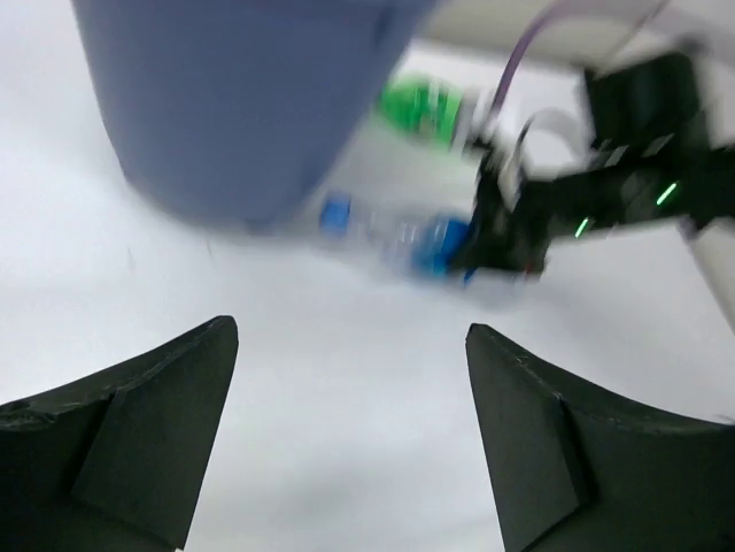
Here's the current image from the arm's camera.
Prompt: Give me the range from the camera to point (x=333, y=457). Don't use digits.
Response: three hundred seventy-four millimetres

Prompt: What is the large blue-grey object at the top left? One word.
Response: Bin

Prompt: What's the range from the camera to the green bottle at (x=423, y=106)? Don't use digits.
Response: five hundred thirty-seven millimetres

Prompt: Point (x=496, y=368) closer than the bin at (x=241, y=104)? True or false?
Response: true

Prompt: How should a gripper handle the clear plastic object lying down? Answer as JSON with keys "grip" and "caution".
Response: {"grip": "close the jaws across its middle", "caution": "squeeze gently so it doesn't crush or roll away"}

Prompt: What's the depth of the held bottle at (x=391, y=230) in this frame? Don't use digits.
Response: four hundred ninety-five millimetres

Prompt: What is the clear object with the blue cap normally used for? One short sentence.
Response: It is used to hold a drink such as water.

